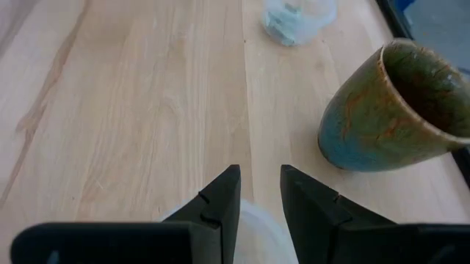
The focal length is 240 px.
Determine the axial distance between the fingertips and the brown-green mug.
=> 68 millimeters
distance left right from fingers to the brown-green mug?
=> 104 millimeters to the right
